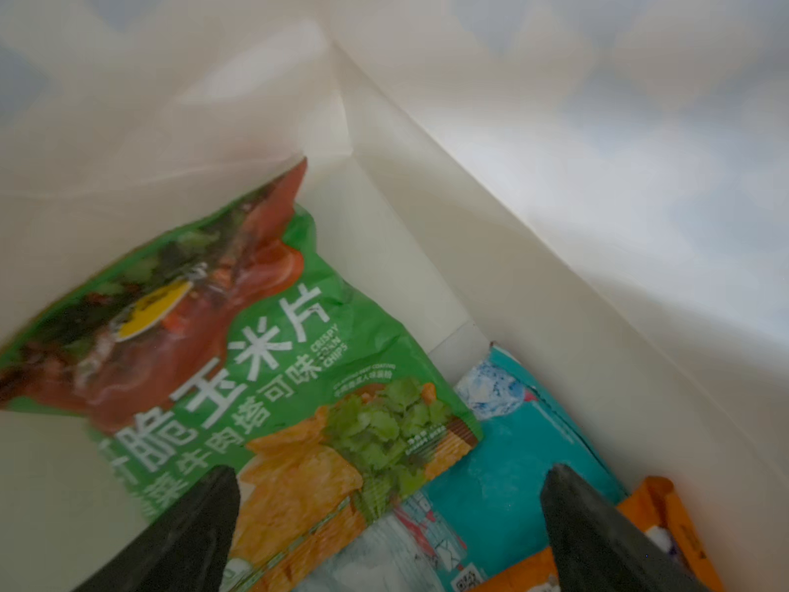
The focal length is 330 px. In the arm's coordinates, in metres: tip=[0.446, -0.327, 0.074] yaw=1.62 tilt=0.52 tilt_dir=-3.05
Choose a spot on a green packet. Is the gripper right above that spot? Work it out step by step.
Green packet: pixel (217, 353)
Spot straight below the gripper: (392, 438)
Error right in the picture ≈ -0.050 m
Error up in the picture ≈ 0.035 m
Picture right, in the arm's axes = (cos(yaw), sin(yaw)) = (cos(1.62), sin(1.62)) = (-0.049, 0.999)
Picture up, in the arm's axes = (-sin(yaw), cos(yaw)) = (-0.999, -0.049)
Move = error right · picture right + error up · picture up = -0.050 · (-0.049, 0.999) + 0.035 · (-0.999, -0.049) = (-0.033, -0.052) m
Target = tip + move = (0.446, -0.327) + (-0.033, -0.052) = (0.413, -0.379) m
Length of the move = √((-0.033)² + (-0.052)²) = 0.062 m
Lined up (within 0.02 m)? 0.062 ≥ 0.02, so no
